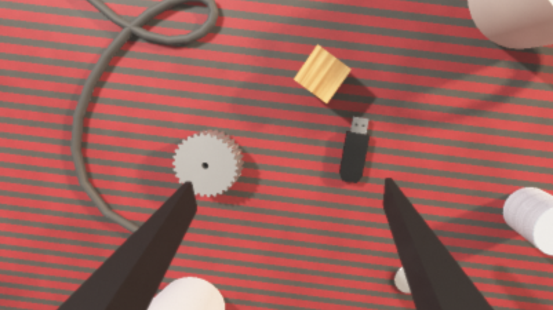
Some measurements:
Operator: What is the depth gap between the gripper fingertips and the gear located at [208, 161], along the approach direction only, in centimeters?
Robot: 10.7 centimeters.
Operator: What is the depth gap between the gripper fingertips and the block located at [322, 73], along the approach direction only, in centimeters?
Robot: 11.0 centimeters.
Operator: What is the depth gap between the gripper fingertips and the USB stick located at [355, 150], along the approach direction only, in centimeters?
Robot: 11.5 centimeters.
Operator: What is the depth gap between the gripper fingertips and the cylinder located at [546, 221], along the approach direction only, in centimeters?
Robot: 6.8 centimeters.
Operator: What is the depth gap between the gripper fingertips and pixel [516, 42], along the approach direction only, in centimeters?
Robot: 11.7 centimeters.
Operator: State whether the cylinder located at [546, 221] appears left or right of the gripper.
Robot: Right.
